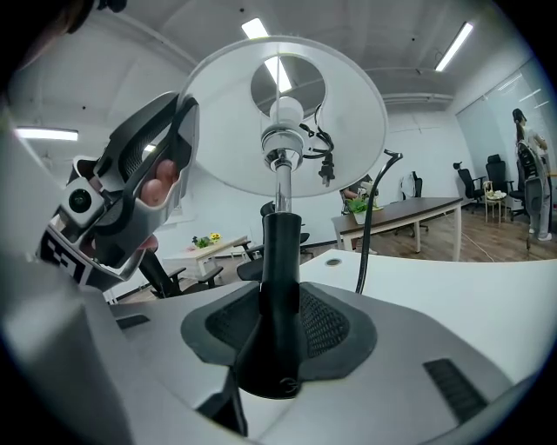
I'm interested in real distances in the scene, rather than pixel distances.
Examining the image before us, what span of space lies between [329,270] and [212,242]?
1981 mm

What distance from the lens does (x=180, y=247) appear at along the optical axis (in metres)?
3.544

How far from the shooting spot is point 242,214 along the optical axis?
3.526 metres

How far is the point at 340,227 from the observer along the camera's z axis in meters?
1.056

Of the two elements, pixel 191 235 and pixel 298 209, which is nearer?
pixel 298 209

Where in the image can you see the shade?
(218, 113)

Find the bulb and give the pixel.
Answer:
(285,113)

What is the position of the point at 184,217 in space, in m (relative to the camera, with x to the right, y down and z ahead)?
(-3.172, -0.064, 3.798)

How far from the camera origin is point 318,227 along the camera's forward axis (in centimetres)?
294.2

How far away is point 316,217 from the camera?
9.654 ft

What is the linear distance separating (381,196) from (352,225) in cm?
222.8

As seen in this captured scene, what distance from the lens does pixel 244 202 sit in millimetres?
3451

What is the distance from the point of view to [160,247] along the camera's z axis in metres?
2.965

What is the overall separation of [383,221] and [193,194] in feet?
16.727

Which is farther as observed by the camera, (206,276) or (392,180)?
(392,180)

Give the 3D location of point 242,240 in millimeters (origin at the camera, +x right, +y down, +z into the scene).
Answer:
(-606, 333, 2060)

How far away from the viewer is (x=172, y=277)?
1051 mm

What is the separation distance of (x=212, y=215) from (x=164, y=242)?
1.698 metres

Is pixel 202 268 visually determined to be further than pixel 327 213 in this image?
No
